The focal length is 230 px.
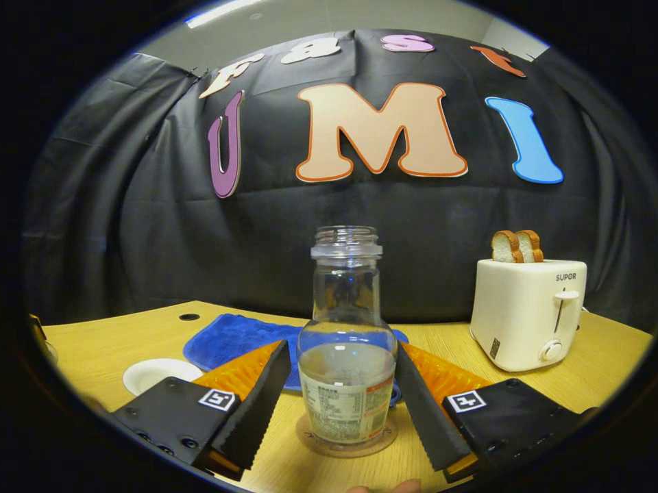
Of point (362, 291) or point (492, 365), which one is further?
point (492, 365)

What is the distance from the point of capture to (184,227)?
613 millimetres

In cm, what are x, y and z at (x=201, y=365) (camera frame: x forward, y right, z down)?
(22.4, -18.5, 18.5)

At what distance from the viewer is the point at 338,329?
0.370ft

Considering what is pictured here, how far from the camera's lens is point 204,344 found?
0.28 metres

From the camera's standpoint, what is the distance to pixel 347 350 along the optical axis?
10.6 cm

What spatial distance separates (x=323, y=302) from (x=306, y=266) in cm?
37.8

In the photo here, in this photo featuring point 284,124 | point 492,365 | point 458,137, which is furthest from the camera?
point 284,124

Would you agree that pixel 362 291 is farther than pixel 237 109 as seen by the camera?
No

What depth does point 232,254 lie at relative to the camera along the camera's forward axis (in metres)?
0.56

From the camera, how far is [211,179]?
564 millimetres

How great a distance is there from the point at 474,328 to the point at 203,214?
0.76 metres

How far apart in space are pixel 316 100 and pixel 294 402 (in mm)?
669

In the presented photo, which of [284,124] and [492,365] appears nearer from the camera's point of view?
[492,365]

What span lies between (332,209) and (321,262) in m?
0.35

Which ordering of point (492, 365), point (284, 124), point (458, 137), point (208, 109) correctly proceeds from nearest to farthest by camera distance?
point (492, 365) → point (458, 137) → point (284, 124) → point (208, 109)

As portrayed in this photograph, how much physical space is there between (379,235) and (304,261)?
18.1 cm

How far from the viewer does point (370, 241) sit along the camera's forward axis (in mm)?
119

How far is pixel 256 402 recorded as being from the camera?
0.07m

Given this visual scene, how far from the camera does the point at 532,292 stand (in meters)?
0.16

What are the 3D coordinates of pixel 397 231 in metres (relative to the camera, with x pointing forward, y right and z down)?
(0.422, 0.137, -0.034)

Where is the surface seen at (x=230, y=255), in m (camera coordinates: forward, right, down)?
(0.558, -0.273, 0.025)

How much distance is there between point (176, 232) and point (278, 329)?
0.56m
